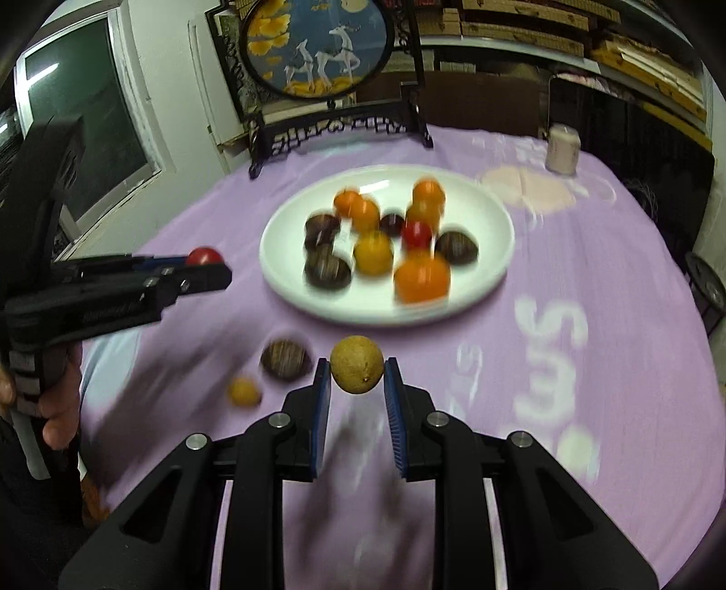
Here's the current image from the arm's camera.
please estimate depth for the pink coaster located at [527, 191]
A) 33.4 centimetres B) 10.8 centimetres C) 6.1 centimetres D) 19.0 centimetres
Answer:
A
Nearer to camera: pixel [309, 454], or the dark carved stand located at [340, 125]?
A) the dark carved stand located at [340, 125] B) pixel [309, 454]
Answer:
B
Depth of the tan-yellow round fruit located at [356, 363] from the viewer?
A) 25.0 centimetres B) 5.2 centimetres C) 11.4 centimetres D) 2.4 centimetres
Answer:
C
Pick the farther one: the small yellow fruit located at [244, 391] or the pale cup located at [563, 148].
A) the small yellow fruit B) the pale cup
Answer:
B
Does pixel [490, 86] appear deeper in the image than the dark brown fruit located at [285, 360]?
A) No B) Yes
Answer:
B
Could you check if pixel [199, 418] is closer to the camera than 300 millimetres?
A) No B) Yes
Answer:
B
